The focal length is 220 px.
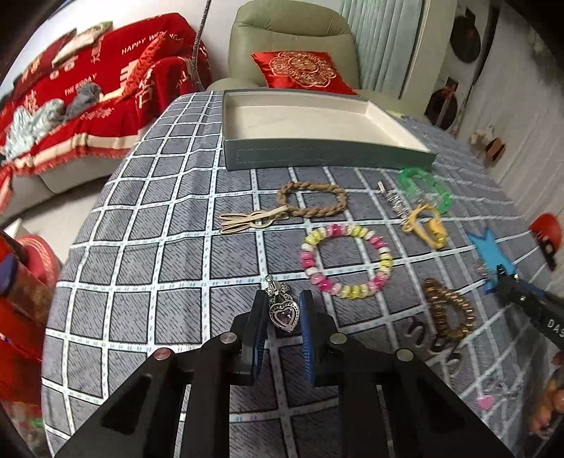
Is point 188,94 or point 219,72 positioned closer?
point 188,94

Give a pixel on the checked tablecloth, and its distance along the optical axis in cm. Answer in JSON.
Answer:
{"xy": [141, 268], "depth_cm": 13.5}

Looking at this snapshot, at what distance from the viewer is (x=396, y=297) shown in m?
0.141

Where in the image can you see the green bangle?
(427, 189)

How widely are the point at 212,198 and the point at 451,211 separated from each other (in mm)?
279

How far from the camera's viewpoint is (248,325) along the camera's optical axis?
82mm

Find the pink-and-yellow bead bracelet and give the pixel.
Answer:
(347,261)

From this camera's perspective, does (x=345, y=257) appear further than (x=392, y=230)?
No

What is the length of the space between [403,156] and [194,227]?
255mm

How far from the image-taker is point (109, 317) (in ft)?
0.354

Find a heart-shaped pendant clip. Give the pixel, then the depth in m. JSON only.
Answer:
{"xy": [284, 312], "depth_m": 0.125}

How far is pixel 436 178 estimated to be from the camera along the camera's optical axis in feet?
0.860

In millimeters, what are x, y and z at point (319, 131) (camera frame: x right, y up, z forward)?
(49, 154, 278)

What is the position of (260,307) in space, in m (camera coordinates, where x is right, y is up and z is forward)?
(-0.011, -0.031, 0.099)

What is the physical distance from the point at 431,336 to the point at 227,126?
0.330 metres

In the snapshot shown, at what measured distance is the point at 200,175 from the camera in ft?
0.653

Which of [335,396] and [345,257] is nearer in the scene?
[335,396]

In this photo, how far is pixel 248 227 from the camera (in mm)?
165

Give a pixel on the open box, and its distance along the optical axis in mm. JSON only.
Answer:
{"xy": [317, 155], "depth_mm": 215}

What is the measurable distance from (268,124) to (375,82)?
1.223 m

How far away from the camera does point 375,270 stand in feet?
0.505

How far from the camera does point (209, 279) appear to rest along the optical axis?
0.450 feet
